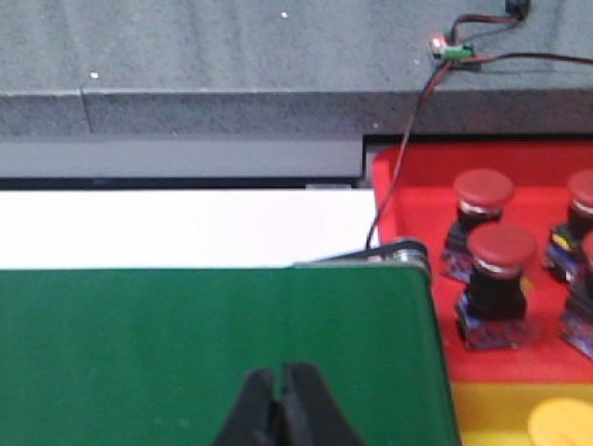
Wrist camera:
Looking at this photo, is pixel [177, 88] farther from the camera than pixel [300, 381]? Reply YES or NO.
YES

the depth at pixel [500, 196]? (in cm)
44 centimeters

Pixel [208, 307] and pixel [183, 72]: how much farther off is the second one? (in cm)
18 centimeters

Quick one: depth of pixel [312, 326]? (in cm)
37 centimeters

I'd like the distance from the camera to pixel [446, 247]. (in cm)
48 centimeters

